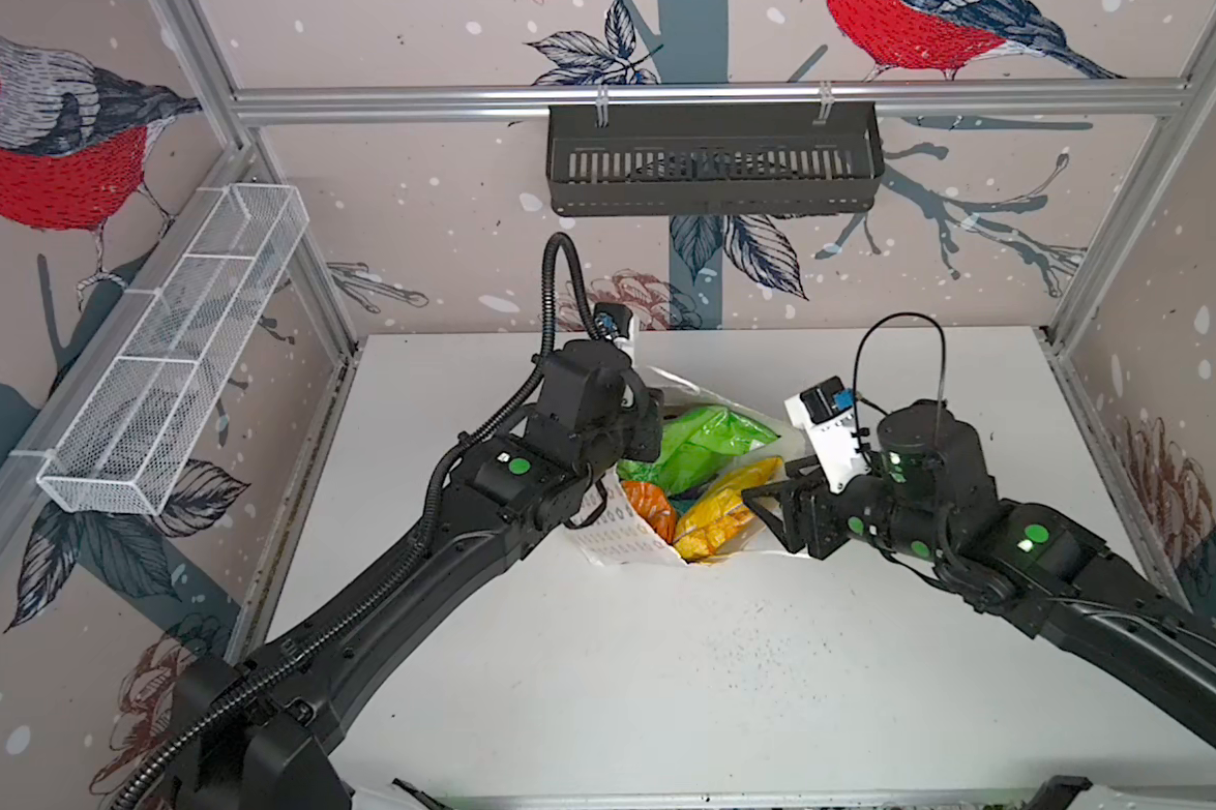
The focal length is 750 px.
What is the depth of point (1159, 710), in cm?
47.7
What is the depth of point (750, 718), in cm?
85.3
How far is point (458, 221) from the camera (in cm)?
110.4
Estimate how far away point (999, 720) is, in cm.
84.4
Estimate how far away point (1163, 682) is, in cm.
46.1
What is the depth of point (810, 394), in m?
0.632
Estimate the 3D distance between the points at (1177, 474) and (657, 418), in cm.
74.7
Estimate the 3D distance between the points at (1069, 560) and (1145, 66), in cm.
73.8
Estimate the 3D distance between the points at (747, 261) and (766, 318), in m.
0.112
